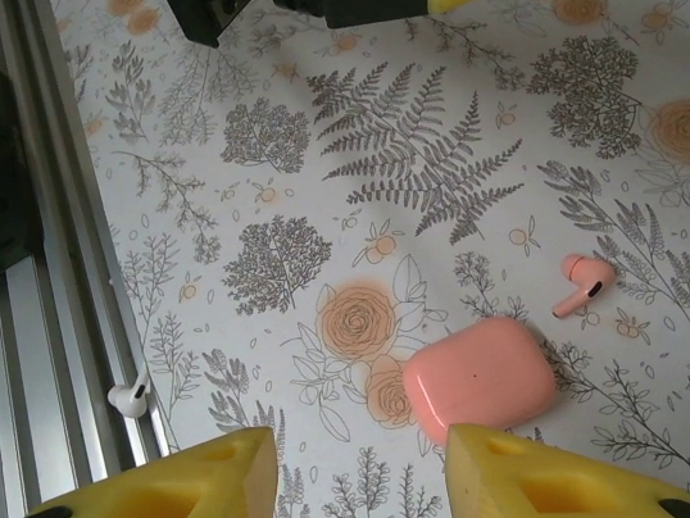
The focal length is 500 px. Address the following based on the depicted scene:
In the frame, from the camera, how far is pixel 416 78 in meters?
0.306

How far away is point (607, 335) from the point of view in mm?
218

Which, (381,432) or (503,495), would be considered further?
(381,432)

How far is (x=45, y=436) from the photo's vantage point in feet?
0.897

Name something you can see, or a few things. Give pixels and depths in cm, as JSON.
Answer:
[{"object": "metal rail", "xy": [18, 336], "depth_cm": 30.8}, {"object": "loose white bud", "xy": [131, 399], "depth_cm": 26.8}, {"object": "pink case", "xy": [480, 380], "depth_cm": 20.5}, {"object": "pink bud", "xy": [582, 286], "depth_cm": 21.8}, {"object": "bench", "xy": [364, 157], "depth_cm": 29.2}]

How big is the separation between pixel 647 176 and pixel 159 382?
27.1cm

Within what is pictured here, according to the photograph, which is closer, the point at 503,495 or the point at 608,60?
the point at 503,495

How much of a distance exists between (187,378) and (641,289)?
0.742 feet

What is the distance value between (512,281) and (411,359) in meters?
0.064

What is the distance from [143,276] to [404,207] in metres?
0.160

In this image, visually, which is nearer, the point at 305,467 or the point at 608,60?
the point at 305,467

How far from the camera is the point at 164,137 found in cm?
34.4

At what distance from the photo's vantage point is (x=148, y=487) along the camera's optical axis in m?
0.071

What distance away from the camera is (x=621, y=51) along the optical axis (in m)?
0.275

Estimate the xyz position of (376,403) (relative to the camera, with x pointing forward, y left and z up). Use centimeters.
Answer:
(23.3, -1.5, -6.7)

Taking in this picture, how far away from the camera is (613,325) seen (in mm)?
219

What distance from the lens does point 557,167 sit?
257mm

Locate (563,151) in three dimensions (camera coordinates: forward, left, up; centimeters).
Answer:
(26.0, -11.5, 5.6)
